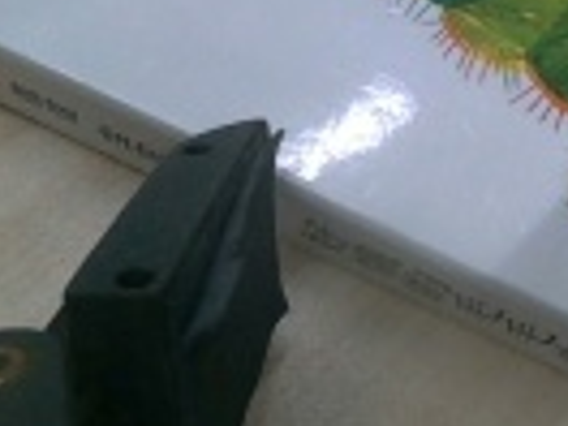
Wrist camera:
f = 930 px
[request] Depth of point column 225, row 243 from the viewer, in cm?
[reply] about 7.8 cm
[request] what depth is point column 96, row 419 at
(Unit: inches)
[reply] about 2.7 in
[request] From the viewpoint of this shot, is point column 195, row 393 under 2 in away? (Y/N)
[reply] N
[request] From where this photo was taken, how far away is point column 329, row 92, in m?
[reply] about 0.096 m
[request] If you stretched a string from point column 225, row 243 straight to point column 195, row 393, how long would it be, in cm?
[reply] about 1.3 cm
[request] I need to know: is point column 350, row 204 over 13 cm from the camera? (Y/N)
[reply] N
